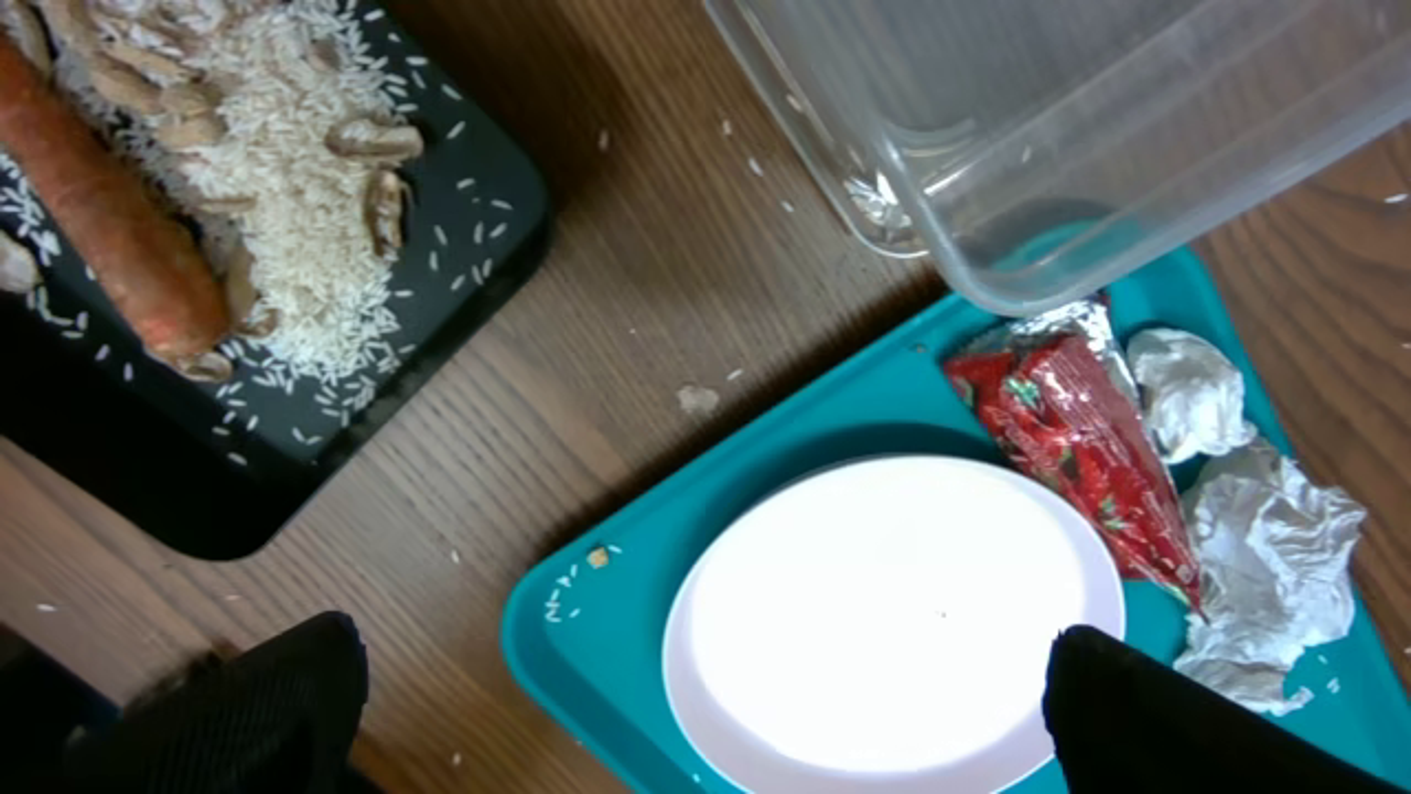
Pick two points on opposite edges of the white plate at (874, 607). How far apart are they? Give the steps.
Actual size ≈ 18.2 cm
Edges: (669, 625), (1123, 625)
Size in the image = 1123 − 669 = 454 px
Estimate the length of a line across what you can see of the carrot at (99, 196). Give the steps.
Actual size ≈ 2.6 cm
Edges: (60, 225), (133, 172)
Size in the image = √((133 − 60)² + (225 − 172)²) = 90 px
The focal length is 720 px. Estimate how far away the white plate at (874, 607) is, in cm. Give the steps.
Depth = focal length × actual size / size in the image = 720 × 18.2 / 454 = 28.9 cm
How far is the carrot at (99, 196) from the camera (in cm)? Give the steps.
Depth = focal length × actual size / size in the image = 720 × 2.6 / 90 = 20.8 cm
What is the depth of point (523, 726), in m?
0.331
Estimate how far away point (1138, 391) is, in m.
0.252
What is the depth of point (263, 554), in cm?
29.4
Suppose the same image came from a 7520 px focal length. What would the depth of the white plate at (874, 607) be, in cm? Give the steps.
Depth = focal length × actual size / size in the image = 7520 × 18.2 / 454 = 301.5 cm
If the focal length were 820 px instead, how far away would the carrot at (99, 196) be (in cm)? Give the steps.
Depth = focal length × actual size / size in the image = 820 × 2.6 / 90 = 23.7 cm
